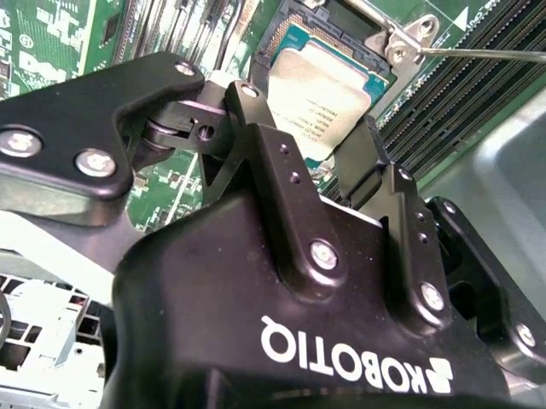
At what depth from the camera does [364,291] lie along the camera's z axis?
6.9 centimetres

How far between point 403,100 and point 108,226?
135 mm

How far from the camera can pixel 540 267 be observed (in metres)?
0.125

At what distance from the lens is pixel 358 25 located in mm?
130

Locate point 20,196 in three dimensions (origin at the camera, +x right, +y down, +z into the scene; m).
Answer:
(-0.040, -0.001, 0.054)

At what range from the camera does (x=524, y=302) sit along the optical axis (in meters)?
0.089

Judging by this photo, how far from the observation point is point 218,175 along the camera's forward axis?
0.096m

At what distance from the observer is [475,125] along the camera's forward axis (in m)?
0.159

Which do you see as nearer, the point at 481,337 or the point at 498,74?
the point at 481,337

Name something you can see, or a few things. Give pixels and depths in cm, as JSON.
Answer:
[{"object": "chip", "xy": [328, 85], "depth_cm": 12.6}]

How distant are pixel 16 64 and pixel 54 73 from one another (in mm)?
15

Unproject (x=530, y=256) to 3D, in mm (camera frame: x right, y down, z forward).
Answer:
(99, 21, 129)

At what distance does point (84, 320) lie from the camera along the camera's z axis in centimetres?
23.4

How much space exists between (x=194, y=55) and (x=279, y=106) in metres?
0.044

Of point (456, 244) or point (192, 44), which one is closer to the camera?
point (456, 244)

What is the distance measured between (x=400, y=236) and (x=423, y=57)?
3.70 inches

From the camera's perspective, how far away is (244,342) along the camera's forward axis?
0.050m

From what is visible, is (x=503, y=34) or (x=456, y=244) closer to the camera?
(x=456, y=244)
